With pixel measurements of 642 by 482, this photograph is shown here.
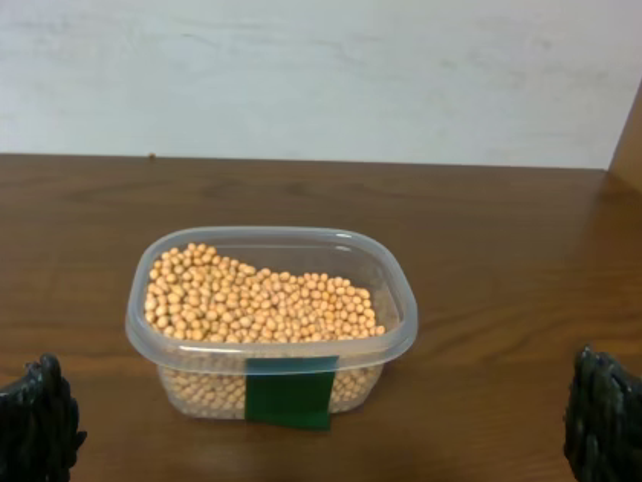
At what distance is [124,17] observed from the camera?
0.501 m

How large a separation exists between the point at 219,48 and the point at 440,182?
11.95 inches

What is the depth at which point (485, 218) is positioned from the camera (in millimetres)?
545

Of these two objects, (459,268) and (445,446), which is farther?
(459,268)

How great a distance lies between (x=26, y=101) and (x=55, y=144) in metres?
0.053

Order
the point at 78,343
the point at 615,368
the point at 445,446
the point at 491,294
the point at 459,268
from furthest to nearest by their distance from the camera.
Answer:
the point at 459,268 → the point at 491,294 → the point at 78,343 → the point at 445,446 → the point at 615,368

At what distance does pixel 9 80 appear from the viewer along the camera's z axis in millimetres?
511

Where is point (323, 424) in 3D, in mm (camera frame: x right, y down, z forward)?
(1, 105, 286)

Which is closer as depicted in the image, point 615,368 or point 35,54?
point 615,368

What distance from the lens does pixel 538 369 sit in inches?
13.86

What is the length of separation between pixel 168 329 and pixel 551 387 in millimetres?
255

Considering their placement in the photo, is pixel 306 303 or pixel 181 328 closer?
pixel 181 328

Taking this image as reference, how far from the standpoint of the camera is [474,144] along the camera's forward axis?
0.658 meters

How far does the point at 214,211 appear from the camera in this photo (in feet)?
1.608

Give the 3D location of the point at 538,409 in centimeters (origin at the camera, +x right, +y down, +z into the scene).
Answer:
(14.0, 10.8, 32.1)

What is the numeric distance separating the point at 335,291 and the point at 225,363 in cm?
11.1

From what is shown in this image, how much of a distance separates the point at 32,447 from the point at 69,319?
29.0 centimetres

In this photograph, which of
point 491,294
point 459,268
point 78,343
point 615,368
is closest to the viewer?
point 615,368

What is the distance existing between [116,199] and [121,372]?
0.234m

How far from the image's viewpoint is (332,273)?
1.119 feet

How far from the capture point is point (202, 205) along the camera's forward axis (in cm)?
50.0

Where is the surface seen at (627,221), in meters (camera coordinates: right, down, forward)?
(0.353, -0.023, 0.574)

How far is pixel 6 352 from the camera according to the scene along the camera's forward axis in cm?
31.1
